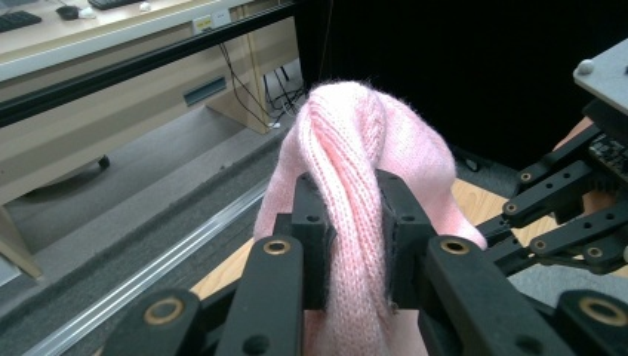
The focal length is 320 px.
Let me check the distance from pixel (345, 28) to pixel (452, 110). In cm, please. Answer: 56.7
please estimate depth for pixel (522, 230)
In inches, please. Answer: 20.2
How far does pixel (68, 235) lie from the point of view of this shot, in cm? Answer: 132.8
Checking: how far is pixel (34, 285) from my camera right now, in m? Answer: 1.158
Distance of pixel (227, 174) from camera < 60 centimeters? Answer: no
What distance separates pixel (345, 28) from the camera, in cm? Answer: 135.5
